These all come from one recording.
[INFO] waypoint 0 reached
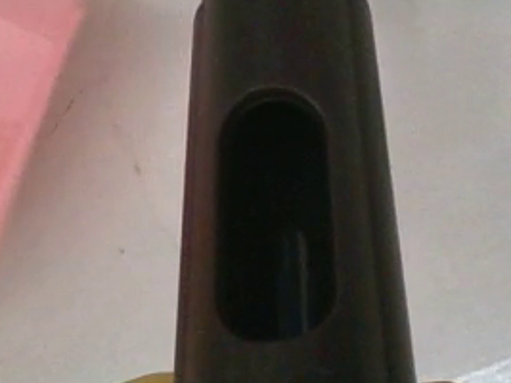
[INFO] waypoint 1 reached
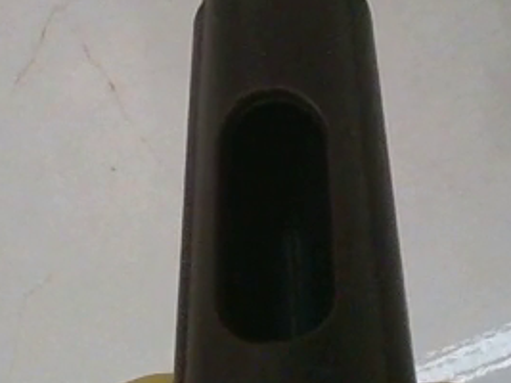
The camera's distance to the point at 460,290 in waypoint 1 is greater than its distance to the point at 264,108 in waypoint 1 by 0.155 m.
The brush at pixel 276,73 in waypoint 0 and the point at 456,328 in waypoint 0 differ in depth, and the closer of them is the brush at pixel 276,73 in waypoint 0.
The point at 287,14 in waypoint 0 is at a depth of 0.087 m.
